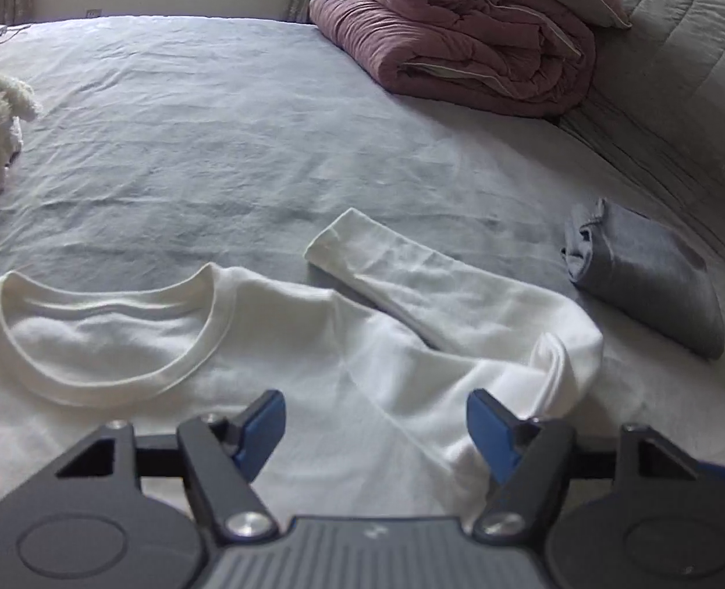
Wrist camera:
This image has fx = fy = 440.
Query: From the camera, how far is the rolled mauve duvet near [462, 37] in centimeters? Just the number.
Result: 70.4
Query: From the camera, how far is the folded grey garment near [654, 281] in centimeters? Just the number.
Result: 34.1
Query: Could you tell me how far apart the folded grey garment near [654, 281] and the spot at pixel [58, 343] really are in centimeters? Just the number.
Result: 46.6
